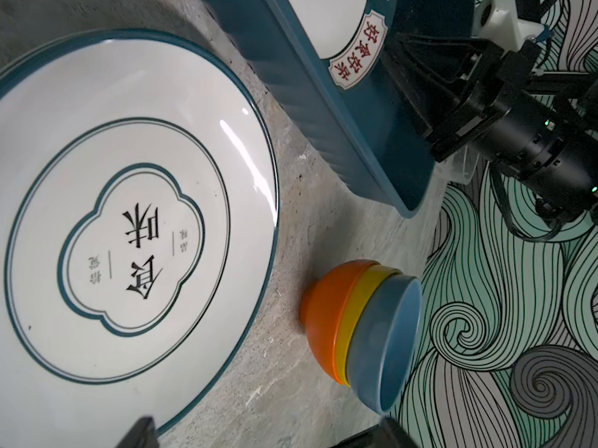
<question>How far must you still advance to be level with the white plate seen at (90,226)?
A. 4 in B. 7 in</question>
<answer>A</answer>
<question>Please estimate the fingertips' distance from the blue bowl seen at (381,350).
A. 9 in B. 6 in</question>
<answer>A</answer>
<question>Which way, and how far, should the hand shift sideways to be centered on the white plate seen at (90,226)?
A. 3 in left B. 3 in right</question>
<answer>A</answer>
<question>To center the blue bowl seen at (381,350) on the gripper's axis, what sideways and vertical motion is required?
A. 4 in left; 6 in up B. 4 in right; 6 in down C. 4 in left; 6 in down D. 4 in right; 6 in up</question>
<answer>B</answer>
